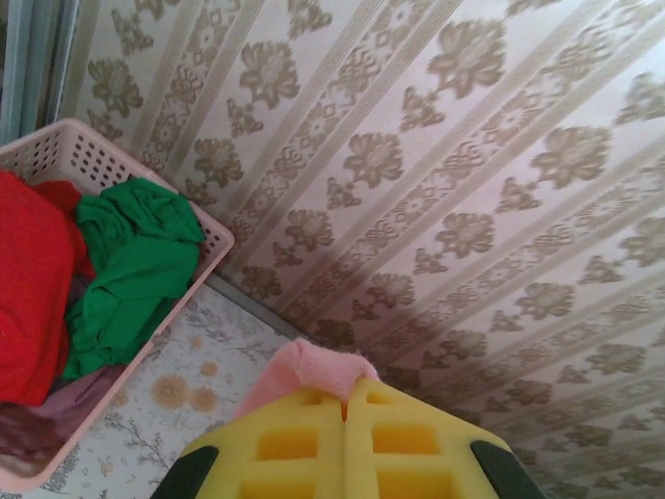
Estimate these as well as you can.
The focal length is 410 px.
1. Tell me the distance from the viewpoint to the spot at column 275, row 84. Tell me briefly.
About 42.2 cm from the camera.
2. what depth is the spot at column 284, row 301 at
Tell me briefly.
Somewhere near 62.5 cm.
3. Compute the depth of the spot at column 210, row 365 in camera coordinates. Answer in a sentence.
I'd estimate 51.4 cm.
